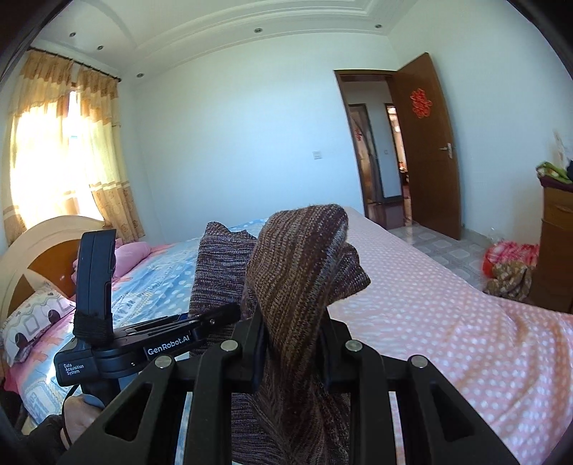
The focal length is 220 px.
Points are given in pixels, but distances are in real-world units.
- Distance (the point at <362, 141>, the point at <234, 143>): 2.60 meters
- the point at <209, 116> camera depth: 2.05 meters
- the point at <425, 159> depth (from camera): 2.02 meters
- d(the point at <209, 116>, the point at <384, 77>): 2.22 meters
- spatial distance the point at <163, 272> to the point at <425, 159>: 2.67 meters
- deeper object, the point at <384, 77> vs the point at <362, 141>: The point at <362, 141>
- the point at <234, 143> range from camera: 2.17 meters
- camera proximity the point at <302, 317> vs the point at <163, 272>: The point at <302, 317>
